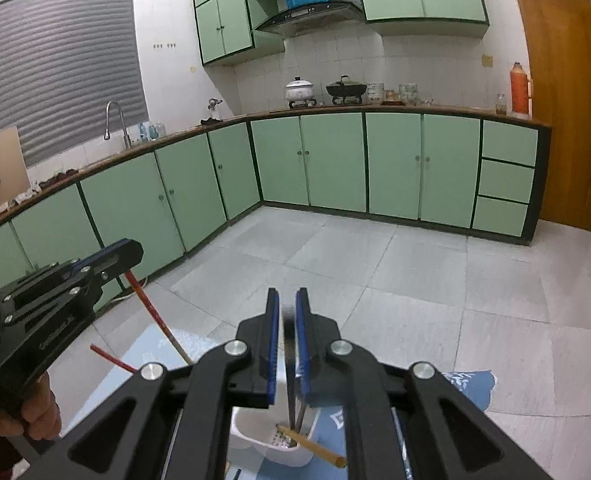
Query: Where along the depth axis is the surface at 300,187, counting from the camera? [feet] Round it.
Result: 7 ft
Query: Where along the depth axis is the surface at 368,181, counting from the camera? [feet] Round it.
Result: 6 ft
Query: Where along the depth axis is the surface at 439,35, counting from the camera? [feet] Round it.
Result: 4 ft
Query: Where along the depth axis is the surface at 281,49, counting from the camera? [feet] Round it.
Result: 6 ft
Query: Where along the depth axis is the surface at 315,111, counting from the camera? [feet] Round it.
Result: 5 ft
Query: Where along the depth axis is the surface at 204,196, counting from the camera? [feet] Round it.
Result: 6 ft
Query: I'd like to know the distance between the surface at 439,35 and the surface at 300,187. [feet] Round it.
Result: 5 ft
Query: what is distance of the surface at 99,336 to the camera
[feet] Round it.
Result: 4 ft
